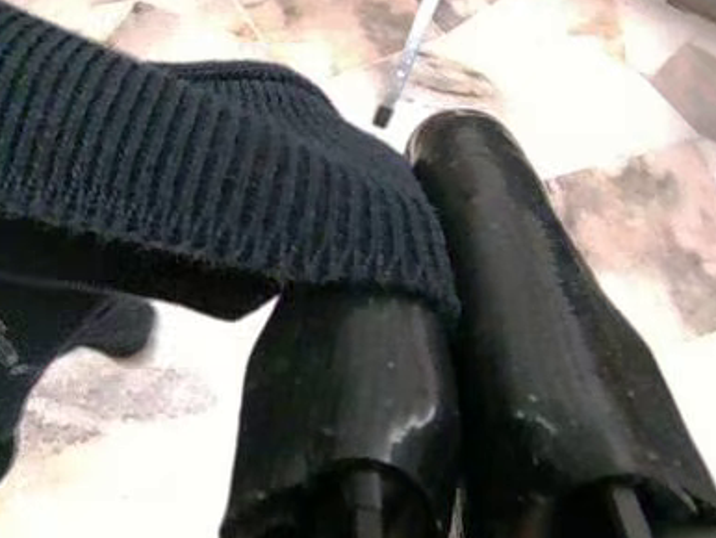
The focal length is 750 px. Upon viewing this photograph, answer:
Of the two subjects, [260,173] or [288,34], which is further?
[288,34]

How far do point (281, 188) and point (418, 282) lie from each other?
0.01m

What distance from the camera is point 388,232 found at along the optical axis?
0.211ft

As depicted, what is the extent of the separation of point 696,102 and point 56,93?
4.458 ft

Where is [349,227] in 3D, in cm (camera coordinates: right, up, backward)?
(-0.1, 0.4, -6.4)

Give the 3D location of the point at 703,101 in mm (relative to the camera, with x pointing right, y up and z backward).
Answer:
(570, 280, -1270)

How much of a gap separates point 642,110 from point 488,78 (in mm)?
254

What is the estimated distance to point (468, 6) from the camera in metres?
1.28

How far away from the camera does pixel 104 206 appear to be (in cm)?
6.1

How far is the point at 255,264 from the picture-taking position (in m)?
0.06

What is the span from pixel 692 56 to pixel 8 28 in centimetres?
145.7

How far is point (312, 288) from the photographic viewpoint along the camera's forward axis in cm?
6.3

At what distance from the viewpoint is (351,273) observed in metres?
0.06

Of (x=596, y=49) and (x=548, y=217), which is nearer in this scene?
(x=548, y=217)

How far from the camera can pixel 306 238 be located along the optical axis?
63 millimetres

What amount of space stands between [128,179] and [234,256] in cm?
1.1

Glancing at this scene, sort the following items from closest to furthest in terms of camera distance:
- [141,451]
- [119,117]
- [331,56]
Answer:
1. [119,117]
2. [141,451]
3. [331,56]

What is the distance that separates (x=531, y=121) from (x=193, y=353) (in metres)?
0.64

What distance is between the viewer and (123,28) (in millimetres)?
1060

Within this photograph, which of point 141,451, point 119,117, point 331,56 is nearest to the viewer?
point 119,117

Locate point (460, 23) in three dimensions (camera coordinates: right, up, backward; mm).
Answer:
(172, 414, -1250)

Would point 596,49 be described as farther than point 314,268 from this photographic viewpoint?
Yes

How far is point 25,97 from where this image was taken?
0.06 metres
